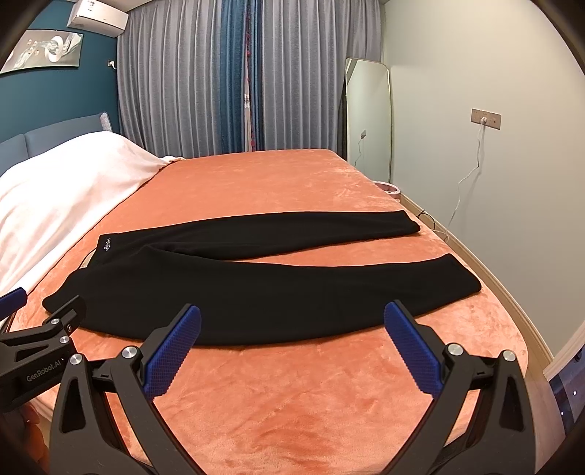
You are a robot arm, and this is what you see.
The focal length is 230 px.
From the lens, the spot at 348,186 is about 0.83 meters away.
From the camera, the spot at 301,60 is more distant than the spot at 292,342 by 1.33 meters.
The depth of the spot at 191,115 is 1.81 meters.
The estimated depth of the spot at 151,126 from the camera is 1.79 meters.
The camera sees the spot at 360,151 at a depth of 2.13 meters.
